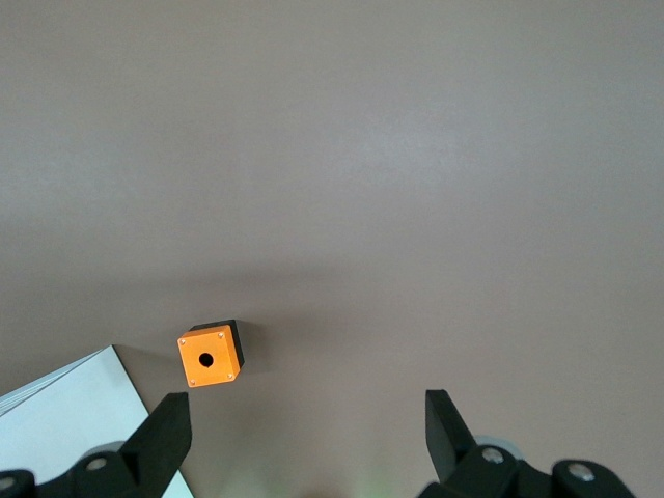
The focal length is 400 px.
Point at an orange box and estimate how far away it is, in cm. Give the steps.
Position in the image: (211, 350)
Endpoints: (182, 360), (240, 347)
Size in the image = sqrt((240 - 182)^2 + (360 - 347)^2) = 59 px
Actual size: about 8.7 cm
Distance from the camera = focal length * actual size / size in the image = 400 * 8.7 / 59 = 59.0 cm
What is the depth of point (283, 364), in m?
0.660
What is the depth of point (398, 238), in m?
0.625
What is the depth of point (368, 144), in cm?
60.7
